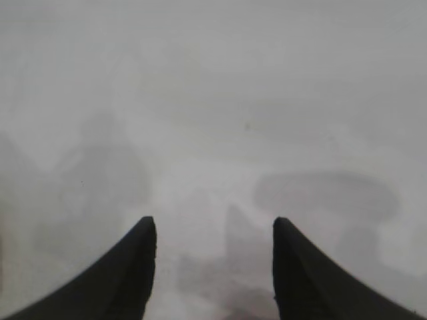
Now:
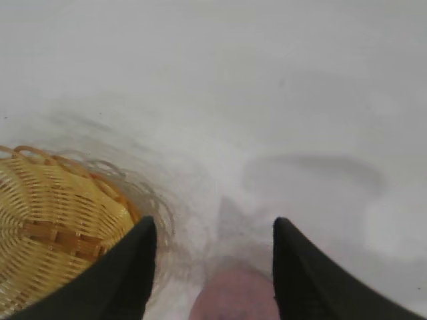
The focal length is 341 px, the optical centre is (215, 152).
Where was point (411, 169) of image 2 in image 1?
[384, 192]
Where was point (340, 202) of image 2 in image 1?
[323, 234]
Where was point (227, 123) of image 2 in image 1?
[204, 172]
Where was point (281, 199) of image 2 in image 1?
[265, 239]
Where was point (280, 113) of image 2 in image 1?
[252, 155]
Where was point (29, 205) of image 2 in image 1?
out of view
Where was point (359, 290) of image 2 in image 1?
on the gripper
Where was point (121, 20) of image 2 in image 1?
[93, 90]
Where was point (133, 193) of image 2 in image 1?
hidden
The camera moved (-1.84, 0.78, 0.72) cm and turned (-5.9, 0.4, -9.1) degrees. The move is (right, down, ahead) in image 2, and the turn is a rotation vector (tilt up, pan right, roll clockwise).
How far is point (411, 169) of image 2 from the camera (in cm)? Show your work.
Same point in image 1: (384, 192)
Lens distortion: small
With the camera's turn undone = (384, 192) rotated by (5.9, -0.4, 9.1) degrees = (374, 182)
Shift in x = 374 - 411 = -37 px
Pixels from centre = 374 - 215 = 159 px
Depth = (focal length * move right - pixels from centre * move ahead) / shift = (341 * (-1.84) - 159 * 0.72) / (-37) = (-627.44 - 114.48) / (-37) = -741.92 / (-37) = 20.1 cm
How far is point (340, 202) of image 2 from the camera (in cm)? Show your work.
Same point in image 1: (323, 234)
Lens distortion: small
With the camera's turn undone = (323, 234) rotated by (5.9, -0.4, 9.1) degrees = (307, 213)
Shift in x = 307 - 340 = -33 px
Pixels from centre = 307 - 215 = 92 px
Depth = (focal length * move right - pixels from centre * move ahead) / shift = (341 * (-1.84) - 92 * 0.72) / (-33) = (-627.44 - 66.24) / (-33) = -693.68 / (-33) = 21.0 cm
